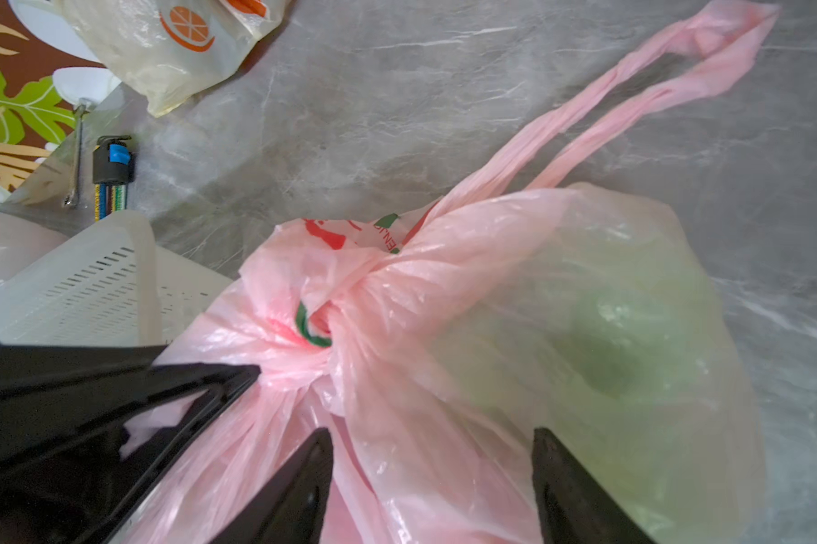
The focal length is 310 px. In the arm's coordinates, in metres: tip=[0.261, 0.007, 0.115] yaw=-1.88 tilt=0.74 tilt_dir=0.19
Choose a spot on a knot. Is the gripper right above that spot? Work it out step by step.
Knot: pixel (325, 325)
Going straight down, the gripper lands at: (499, 386)
Error right in the image ≈ -0.036 m
Error up in the image ≈ 0.035 m
Image right, in the arm's axes = (cos(yaw), sin(yaw)) = (cos(-1.88), sin(-1.88)) = (-0.304, -0.953)
Image up, in the arm's axes = (-sin(yaw), cos(yaw)) = (0.953, -0.304)
Move = error right × image right + error up × image up = -0.036 × (-0.304, -0.953) + 0.035 × (0.953, -0.304) = (0.044, 0.024) m
Target = tip + move = (0.261, 0.007) + (0.044, 0.024) = (0.305, 0.031) m
Distance to move = √(0.044² + 0.024²) = 0.050 m
Lined up (within 0.02 m)? 0.050 ≥ 0.02, so no
